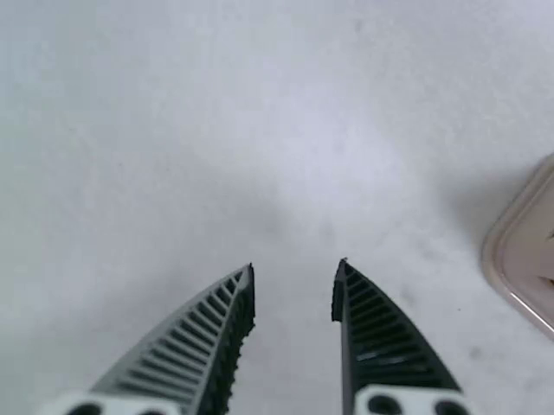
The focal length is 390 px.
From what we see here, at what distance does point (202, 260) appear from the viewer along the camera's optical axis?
16.7 centimetres

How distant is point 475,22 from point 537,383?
156mm

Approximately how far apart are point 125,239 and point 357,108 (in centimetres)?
11.4

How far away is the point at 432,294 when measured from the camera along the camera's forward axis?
16.5 cm

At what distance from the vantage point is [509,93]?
0.169m

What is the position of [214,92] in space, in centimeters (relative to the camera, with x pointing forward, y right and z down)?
(16.8, -2.7, -4.9)

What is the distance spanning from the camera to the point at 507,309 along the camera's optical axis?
0.557 feet

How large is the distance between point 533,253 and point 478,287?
26 millimetres

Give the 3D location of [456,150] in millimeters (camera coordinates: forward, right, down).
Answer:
(167, 77, -24)

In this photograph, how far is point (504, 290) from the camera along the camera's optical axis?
16.5 cm

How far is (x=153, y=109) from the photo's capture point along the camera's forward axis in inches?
6.74

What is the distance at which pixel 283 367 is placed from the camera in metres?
0.160

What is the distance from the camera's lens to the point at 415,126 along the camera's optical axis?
166mm

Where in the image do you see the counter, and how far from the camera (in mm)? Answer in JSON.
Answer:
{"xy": [172, 129], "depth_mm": 170}

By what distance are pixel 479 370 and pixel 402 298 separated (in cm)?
4.4
